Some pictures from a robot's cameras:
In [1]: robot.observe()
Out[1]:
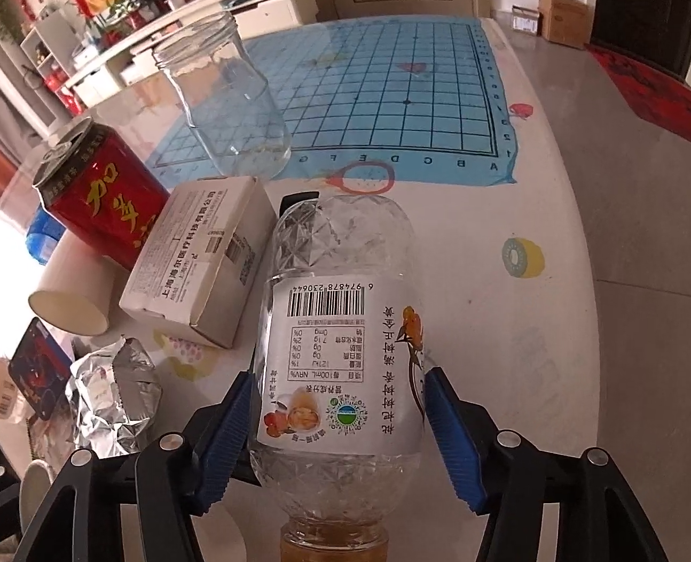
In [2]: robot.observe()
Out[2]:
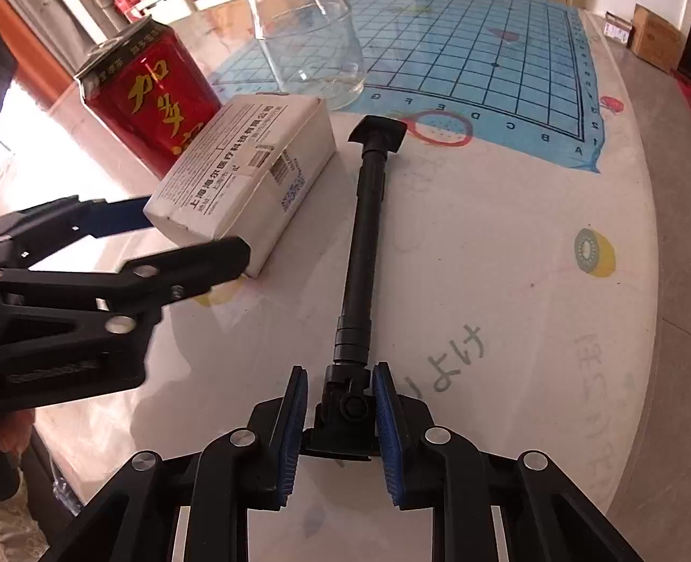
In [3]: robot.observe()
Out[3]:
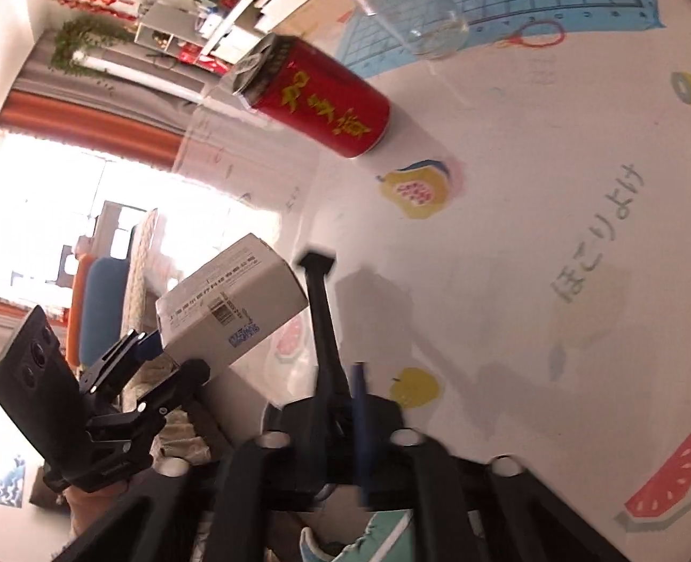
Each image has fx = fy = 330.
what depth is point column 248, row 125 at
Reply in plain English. 48.3 centimeters.
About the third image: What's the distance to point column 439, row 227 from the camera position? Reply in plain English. Approximately 18.8 centimeters.
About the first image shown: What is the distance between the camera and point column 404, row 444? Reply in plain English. 8.7 centimeters.
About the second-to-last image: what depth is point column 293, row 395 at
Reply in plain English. Around 9.7 centimeters.
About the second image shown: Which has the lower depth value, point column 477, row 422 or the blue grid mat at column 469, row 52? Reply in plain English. Point column 477, row 422, I think.
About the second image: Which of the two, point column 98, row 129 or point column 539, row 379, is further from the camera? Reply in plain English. Point column 98, row 129, I'd say.
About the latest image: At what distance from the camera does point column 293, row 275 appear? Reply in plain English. Roughly 19.1 centimeters.
